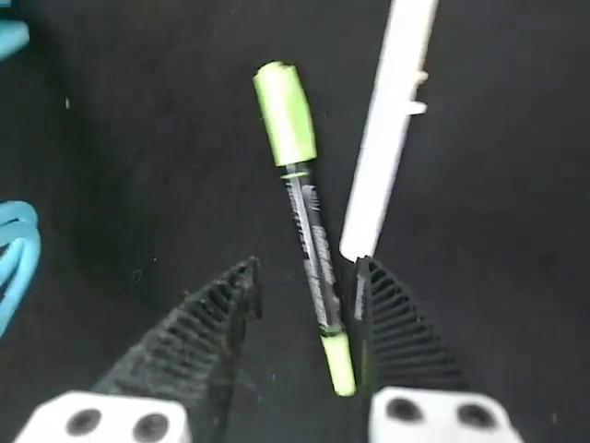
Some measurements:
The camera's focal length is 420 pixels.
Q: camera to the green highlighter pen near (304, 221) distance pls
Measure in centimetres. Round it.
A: 18
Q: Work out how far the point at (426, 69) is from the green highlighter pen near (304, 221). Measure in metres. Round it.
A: 0.08
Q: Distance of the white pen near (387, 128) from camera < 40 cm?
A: Yep
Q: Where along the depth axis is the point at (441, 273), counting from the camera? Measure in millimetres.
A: 190
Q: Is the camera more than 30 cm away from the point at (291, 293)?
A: Nope
